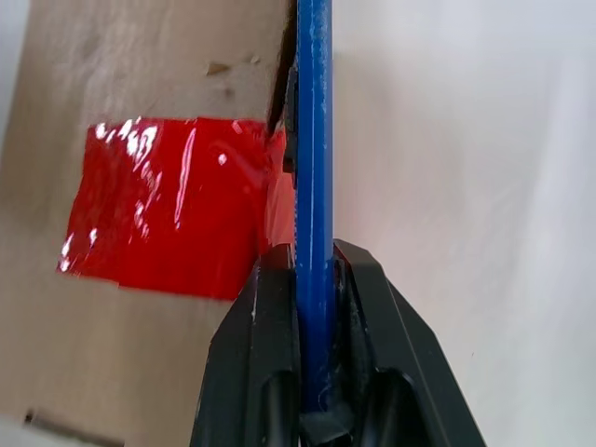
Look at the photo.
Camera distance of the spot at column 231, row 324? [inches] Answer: 3 inches.
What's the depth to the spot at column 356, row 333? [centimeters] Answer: The depth is 6 centimeters.
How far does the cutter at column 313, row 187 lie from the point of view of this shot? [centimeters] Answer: About 7 centimeters from the camera.
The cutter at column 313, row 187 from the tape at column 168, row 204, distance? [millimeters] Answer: Approximately 60 millimeters.
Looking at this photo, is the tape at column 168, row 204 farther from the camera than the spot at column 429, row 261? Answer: no
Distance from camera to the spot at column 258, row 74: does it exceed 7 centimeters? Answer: yes
